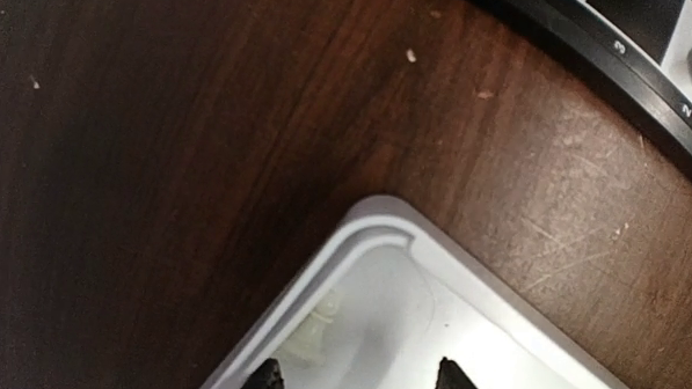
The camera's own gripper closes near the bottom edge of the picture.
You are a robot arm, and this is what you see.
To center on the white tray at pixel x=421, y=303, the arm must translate right.
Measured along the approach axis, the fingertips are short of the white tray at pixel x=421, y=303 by 1 in.
